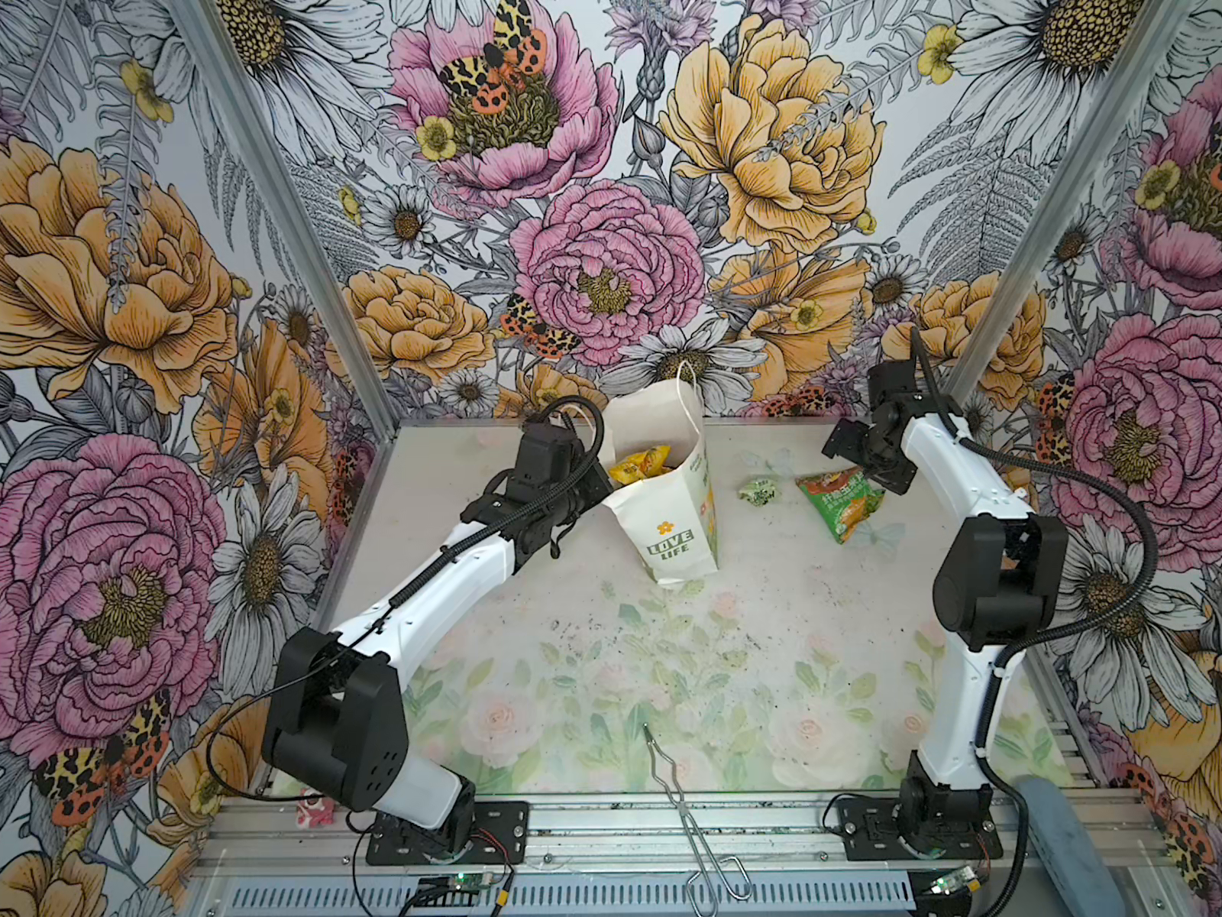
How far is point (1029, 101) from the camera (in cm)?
81.9
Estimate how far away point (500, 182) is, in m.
0.897
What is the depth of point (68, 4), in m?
0.573
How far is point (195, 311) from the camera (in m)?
0.734
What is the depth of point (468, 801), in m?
0.680
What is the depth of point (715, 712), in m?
0.858
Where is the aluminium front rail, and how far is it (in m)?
(717, 857), 0.742 m
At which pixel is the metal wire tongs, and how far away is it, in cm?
(703, 890), 71.9 cm
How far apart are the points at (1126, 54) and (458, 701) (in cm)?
127.4
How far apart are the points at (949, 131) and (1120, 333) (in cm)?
37.7
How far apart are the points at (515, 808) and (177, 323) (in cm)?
74.5
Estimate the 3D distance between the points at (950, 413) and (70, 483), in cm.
94.8
